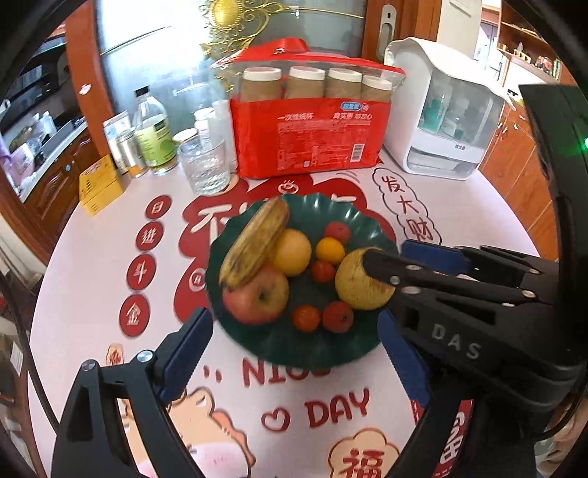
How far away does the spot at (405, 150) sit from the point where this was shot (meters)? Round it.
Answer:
I'd estimate 0.38 m.
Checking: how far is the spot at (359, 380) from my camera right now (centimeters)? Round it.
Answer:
Approximately 21 cm.
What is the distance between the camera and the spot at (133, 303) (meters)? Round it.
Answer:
Somewhere near 0.25 m.
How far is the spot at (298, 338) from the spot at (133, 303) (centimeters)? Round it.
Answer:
It comes to 23 cm.
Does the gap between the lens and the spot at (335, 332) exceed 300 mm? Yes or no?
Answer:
No
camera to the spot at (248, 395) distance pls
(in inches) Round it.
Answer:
That's 8 in.
